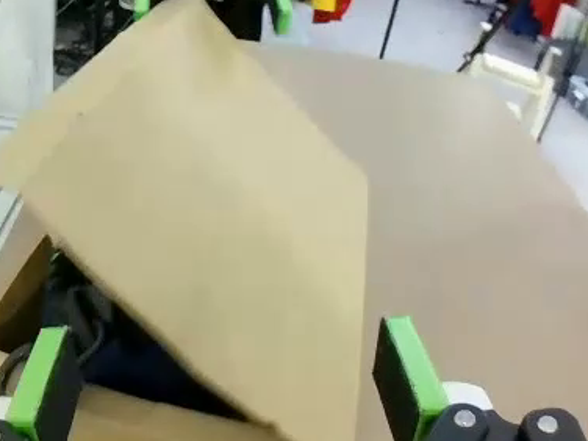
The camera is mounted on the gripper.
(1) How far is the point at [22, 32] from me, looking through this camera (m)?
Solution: Estimated at 1.597 meters.
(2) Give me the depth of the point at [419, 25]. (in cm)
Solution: The point at [419, 25] sits about 425.7 centimeters away.
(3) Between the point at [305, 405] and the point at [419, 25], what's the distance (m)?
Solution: roughly 4.455 meters
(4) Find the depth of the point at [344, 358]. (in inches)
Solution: About 10.7 inches.
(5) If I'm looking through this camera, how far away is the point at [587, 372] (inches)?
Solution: It's roughly 16.0 inches from the lens.
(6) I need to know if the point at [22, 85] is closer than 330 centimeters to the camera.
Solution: yes
